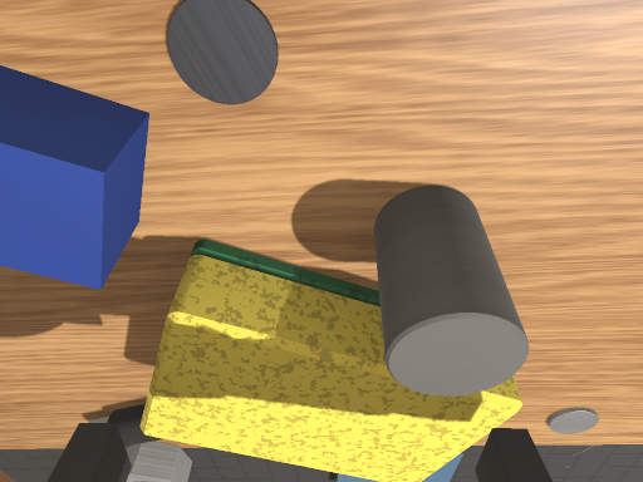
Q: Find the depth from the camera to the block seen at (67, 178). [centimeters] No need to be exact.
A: about 9 centimeters
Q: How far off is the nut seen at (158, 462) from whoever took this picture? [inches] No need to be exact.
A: about 9 inches
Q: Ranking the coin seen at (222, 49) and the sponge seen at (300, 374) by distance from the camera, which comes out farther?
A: the sponge
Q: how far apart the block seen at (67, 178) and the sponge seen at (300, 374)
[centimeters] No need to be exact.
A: about 8 centimeters
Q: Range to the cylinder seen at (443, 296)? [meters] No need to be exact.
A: about 0.09 meters
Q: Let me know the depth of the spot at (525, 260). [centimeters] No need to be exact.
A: about 14 centimeters
